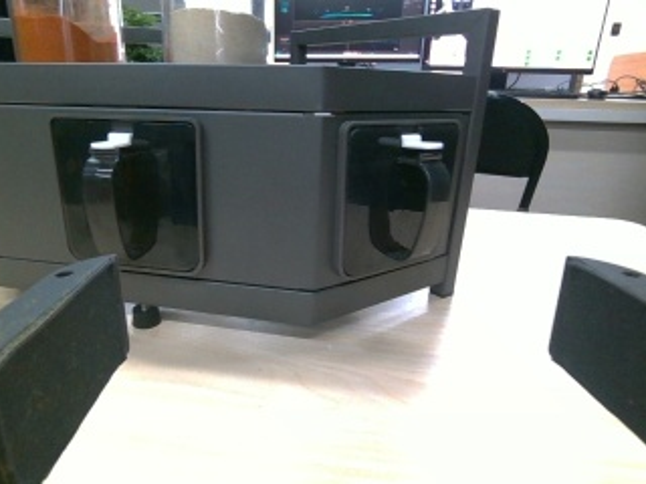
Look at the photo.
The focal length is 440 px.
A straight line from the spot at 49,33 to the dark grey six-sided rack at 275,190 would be 17.4 cm long.
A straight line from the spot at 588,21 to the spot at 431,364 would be 182.3 cm long.
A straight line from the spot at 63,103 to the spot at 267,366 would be 18.2 cm long.
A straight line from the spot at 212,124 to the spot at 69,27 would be 12.3 cm long.
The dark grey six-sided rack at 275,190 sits 22.6 cm from the camera.
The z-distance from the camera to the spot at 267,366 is 23.6 cm.
